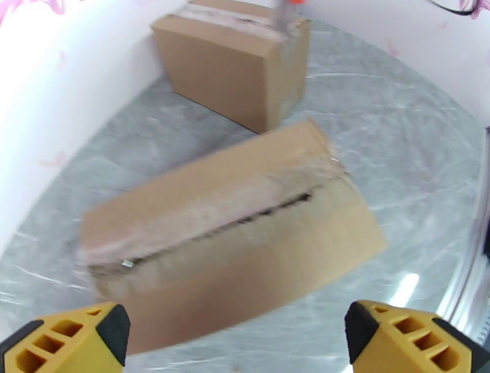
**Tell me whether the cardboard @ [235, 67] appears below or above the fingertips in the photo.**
above

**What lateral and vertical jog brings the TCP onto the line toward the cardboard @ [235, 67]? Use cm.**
left: 0.5 centimetres, up: 8.6 centimetres

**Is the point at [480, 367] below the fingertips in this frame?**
yes

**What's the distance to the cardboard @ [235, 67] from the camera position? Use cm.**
31.1 centimetres

